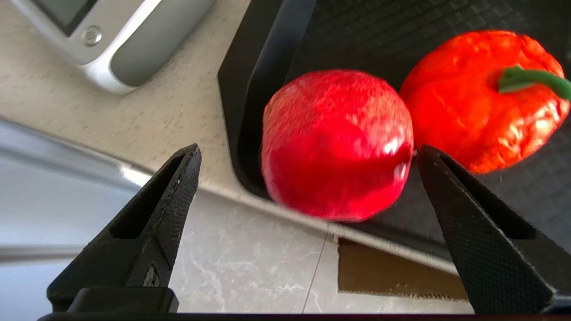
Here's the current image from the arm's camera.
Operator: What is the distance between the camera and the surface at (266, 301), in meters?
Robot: 0.974 m
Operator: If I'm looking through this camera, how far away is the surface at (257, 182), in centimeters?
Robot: 22.6 cm
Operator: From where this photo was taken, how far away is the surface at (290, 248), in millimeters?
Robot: 1011 mm
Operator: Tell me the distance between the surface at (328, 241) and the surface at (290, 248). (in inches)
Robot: 5.3 in
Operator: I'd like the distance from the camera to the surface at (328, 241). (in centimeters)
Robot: 100.5 cm
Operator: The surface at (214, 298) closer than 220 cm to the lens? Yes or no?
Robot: Yes
